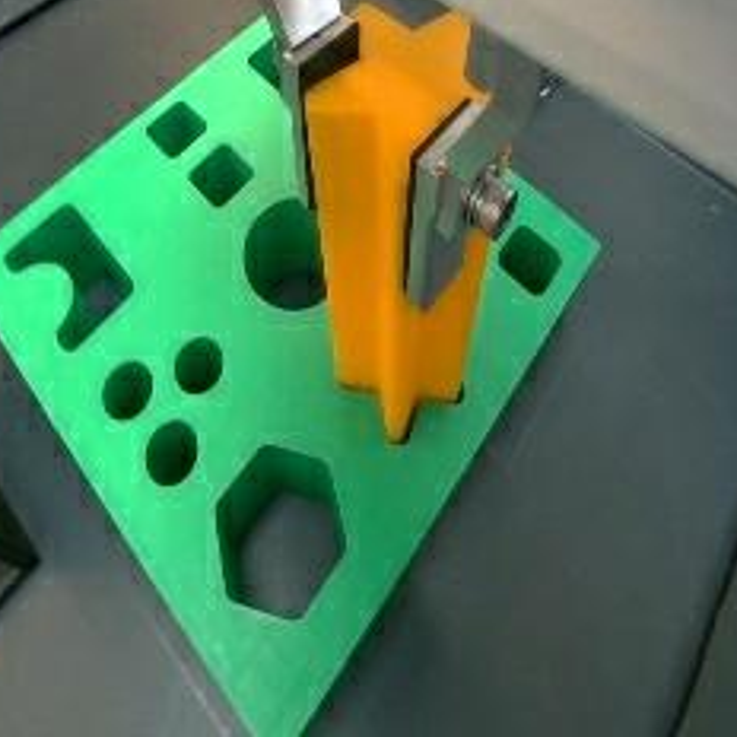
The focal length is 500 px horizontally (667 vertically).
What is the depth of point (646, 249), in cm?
31.7
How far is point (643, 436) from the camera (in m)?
0.269
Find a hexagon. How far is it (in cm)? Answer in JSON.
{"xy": [281, 535], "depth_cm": 24.7}
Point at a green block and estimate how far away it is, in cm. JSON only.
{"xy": [135, 297], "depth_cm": 24.0}
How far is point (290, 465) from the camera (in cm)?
22.8
